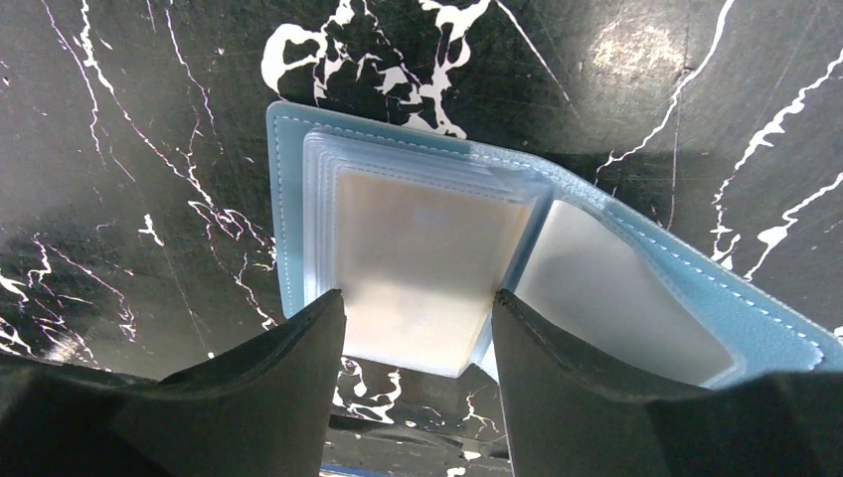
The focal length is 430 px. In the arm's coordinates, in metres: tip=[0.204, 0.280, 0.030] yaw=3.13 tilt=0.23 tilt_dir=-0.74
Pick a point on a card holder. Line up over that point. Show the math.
Card holder: at (425, 219)
Spot straight below the gripper: (416, 297)
Gap right in the picture ≈ 0.003 m
Gap up in the picture ≈ 0.034 m
Picture right, in the arm's axes = (cos(yaw), sin(yaw)) = (cos(3.13), sin(3.13)) = (-1.000, 0.012)
Picture up, in the arm's axes = (-sin(yaw), cos(yaw)) = (-0.012, -1.000)
Move = gap right * picture right + gap up * picture up = 0.003 * (-1.000, 0.012) + 0.034 * (-0.012, -1.000) = (-0.003, -0.034) m
New position = tip + move = (0.204, 0.280) + (-0.003, -0.034) = (0.201, 0.246) m
Distance to move = sqrt((-0.003)^2 + (-0.034)^2) = 0.034 m
Lined up before moving (within 0.02 m)? 0.034 >= 0.02, so no
